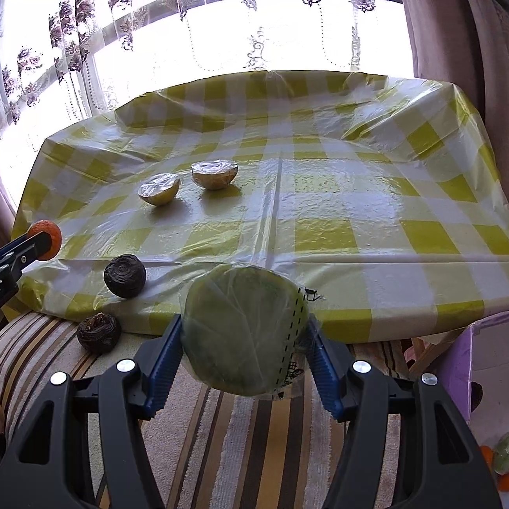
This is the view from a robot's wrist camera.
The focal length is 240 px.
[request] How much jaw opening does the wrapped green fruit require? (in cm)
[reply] 5.5
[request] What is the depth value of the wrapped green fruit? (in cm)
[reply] 10.0
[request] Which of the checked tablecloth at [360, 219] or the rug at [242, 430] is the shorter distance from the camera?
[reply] rug
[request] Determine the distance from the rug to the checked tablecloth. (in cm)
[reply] 21.7
